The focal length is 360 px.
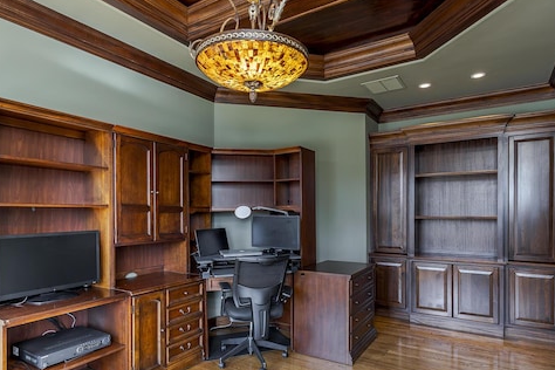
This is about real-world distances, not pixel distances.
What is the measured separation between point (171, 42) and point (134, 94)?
23.8 inches

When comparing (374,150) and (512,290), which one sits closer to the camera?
(512,290)

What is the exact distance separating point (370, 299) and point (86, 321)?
257cm

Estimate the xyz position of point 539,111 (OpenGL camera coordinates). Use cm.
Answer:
(259, 72, -369)

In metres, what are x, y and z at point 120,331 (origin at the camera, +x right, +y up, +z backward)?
(-1.14, -1.07, -2.56)

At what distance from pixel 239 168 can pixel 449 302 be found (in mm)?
2782

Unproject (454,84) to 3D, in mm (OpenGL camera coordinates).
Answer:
(1904, 1065, -4003)

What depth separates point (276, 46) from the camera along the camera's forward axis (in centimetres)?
172

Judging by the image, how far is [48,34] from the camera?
105 inches

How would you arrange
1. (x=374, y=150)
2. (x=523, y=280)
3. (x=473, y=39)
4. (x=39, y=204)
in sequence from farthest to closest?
1. (x=374, y=150)
2. (x=523, y=280)
3. (x=473, y=39)
4. (x=39, y=204)

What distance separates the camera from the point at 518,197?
3797 millimetres

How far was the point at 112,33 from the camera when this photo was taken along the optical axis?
291cm

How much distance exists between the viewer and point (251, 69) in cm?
186

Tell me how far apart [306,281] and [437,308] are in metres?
1.77

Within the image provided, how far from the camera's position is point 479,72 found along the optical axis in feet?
12.0

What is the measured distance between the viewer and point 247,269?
2961 mm

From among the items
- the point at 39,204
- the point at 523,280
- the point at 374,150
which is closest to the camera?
the point at 39,204

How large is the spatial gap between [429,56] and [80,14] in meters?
2.82

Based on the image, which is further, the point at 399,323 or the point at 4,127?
the point at 399,323

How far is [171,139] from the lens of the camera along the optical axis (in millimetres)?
3178

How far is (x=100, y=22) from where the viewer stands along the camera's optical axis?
276cm

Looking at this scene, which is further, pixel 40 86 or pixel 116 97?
pixel 116 97

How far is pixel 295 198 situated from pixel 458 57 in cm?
206
